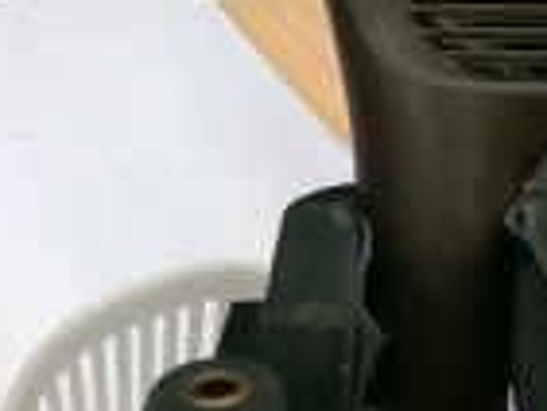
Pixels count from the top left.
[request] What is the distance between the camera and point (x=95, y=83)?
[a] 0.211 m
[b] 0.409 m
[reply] b
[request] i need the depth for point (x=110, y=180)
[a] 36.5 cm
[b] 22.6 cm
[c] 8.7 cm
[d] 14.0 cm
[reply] a
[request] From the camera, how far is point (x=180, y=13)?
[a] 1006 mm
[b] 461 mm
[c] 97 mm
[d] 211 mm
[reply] b
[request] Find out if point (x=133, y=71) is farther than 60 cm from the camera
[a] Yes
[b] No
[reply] b
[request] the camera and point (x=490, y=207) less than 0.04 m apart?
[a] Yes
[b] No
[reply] b
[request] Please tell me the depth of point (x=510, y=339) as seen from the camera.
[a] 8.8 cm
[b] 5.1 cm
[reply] a
